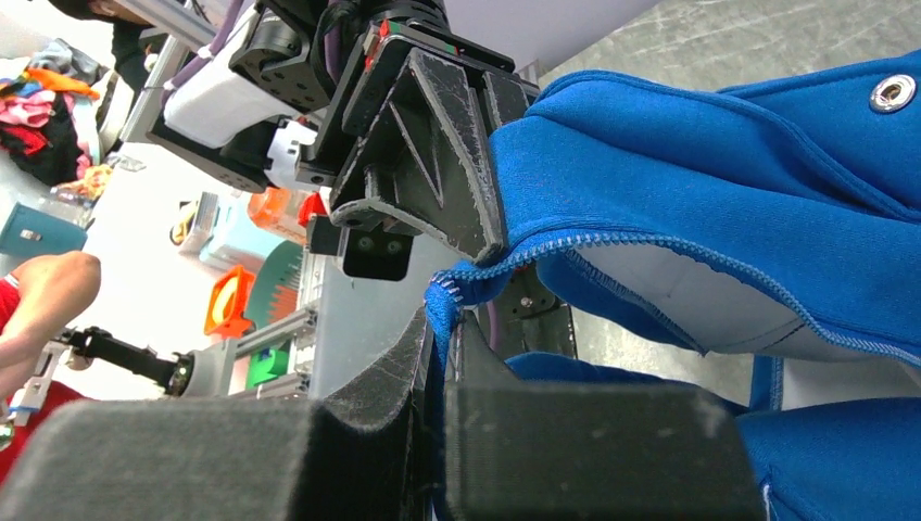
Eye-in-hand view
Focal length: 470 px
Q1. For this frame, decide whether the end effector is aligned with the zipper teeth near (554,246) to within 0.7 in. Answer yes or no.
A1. no

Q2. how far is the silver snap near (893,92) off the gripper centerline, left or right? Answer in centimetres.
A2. right 17 cm

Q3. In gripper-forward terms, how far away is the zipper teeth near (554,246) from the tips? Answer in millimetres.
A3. approximately 8 mm

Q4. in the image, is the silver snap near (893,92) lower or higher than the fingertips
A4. higher

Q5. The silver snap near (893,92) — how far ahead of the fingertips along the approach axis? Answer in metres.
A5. approximately 0.08 m

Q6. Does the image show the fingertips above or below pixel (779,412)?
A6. above

